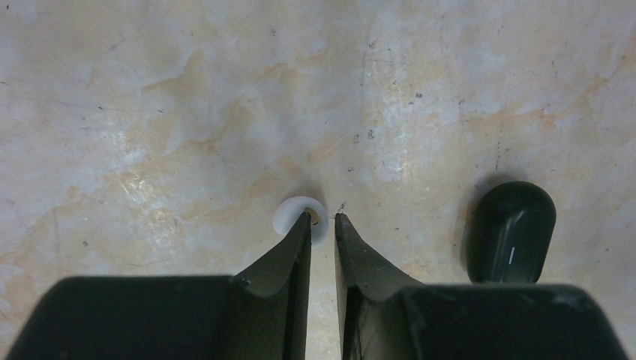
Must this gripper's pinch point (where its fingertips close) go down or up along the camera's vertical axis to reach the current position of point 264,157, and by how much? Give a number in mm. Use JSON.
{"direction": "up", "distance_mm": 29}

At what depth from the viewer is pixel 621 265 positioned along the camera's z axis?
0.209 m

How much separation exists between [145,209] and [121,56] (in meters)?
0.066

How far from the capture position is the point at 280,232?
0.529 feet

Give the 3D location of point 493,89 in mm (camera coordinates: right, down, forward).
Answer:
(82, -43, 155)

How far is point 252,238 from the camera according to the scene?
0.162 m

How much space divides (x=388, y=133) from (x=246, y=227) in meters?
0.083

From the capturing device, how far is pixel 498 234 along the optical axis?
0.159 metres

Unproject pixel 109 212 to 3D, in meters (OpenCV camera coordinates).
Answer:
(-0.098, 0.015, 0.147)

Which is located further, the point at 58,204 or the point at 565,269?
the point at 565,269

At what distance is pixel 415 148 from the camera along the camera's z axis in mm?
159

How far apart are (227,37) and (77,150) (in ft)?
0.262

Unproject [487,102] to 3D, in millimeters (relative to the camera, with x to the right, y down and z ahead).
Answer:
(80, -38, 157)

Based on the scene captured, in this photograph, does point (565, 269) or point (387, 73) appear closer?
point (387, 73)

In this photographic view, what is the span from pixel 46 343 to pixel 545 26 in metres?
0.195

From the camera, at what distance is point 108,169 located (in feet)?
0.461

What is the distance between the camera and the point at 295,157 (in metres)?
0.151

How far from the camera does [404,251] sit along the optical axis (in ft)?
0.587

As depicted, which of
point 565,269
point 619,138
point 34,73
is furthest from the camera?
point 565,269

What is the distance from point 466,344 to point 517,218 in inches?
5.88

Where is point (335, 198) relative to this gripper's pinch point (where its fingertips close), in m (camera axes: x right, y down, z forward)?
(0.006, -0.010, 0.012)

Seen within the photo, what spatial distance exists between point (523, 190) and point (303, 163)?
10.9 centimetres

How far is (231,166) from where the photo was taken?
0.148 metres

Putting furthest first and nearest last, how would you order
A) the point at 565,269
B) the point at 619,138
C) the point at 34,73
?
the point at 565,269 > the point at 619,138 > the point at 34,73

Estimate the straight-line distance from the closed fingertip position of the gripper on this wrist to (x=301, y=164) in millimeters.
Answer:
29

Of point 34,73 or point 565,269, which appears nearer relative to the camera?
point 34,73

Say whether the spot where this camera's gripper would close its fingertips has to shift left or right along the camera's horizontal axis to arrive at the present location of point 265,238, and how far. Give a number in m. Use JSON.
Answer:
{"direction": "left", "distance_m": 0.029}
